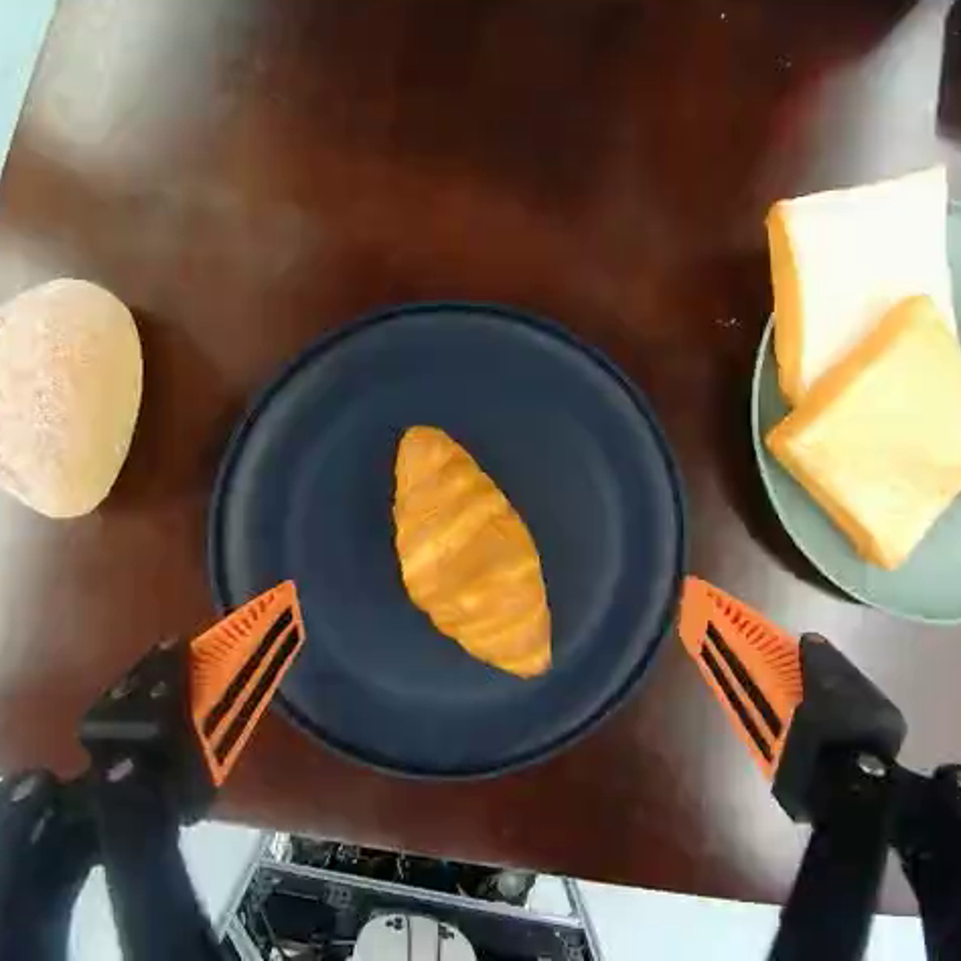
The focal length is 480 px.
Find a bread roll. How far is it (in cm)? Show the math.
Position in the image: (49, 396)
Edge pixels: (18, 499), (72, 280)
Size in the image = sqrt((72 - 18)^2 + (499 - 280)^2) = 226 px
Actual size ≈ 10.5 cm
Distance from the camera = focal length * actual size / size in the image = 480 * 10.5 / 226 = 22.3 cm
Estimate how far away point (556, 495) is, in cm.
27.7
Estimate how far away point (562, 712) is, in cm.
27.2
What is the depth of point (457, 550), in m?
0.232
